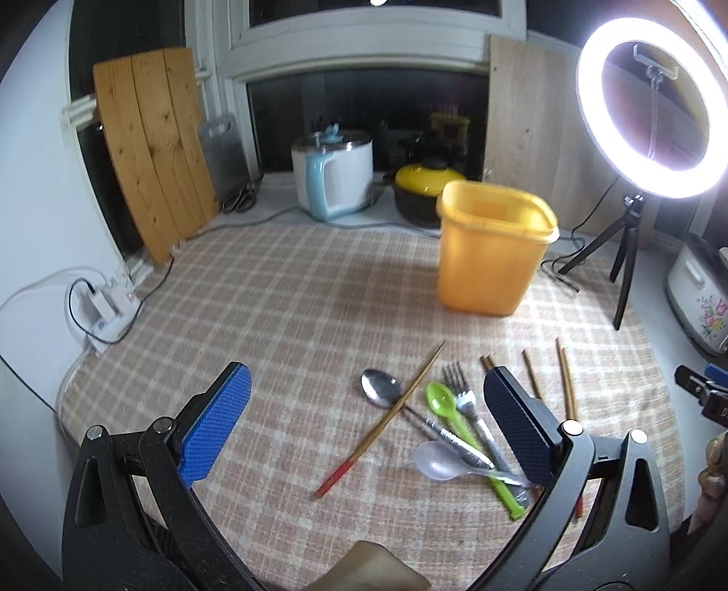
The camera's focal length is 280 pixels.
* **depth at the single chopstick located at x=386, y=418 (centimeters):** 25
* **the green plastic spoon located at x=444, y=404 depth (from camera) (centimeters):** 26
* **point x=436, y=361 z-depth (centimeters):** 30
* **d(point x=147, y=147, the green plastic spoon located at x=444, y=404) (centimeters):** 64
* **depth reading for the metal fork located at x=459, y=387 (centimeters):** 27
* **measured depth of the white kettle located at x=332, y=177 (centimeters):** 49
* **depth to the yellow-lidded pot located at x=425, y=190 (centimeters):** 47
